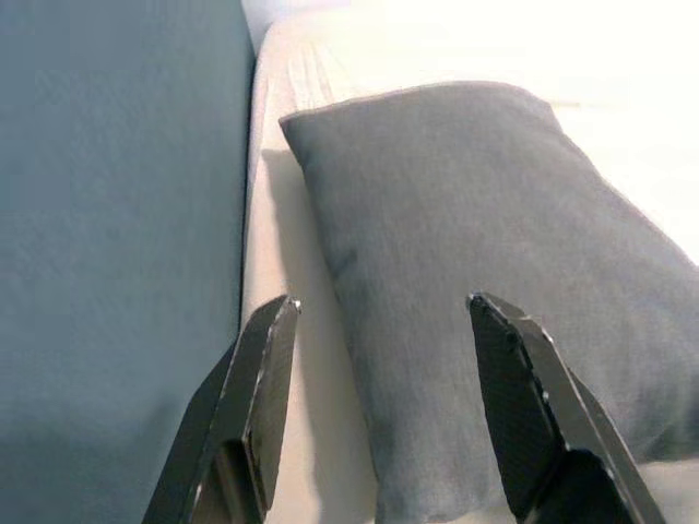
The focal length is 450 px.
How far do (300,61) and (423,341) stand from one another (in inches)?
19.26

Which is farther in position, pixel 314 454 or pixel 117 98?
pixel 314 454

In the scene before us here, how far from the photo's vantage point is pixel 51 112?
137mm

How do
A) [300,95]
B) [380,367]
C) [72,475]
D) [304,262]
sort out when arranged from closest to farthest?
[72,475], [380,367], [304,262], [300,95]

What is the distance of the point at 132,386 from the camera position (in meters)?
0.165

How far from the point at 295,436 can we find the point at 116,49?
0.232 metres

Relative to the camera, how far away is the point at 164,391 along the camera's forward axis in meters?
0.190

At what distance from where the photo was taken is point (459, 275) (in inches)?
9.59

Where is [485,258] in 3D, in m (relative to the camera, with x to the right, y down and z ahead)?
(0.073, -0.001, 0.244)

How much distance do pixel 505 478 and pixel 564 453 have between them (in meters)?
0.024

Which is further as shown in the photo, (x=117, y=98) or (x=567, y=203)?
(x=567, y=203)

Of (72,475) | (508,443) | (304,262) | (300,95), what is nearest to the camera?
(508,443)

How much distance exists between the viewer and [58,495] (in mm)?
121

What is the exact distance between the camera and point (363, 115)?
361 mm

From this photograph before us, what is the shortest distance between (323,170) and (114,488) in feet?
0.813

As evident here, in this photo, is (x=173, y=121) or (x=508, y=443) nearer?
(x=508, y=443)

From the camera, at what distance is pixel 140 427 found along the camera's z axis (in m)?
0.167

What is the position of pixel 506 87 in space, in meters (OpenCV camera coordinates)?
(0.124, -0.139, 0.354)

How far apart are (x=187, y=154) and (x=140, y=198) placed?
7.5 centimetres

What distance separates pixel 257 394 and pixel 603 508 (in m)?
0.055

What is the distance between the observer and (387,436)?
0.712ft

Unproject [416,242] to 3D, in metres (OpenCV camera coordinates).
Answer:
(0.038, -0.011, 0.265)

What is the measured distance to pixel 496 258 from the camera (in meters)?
0.243
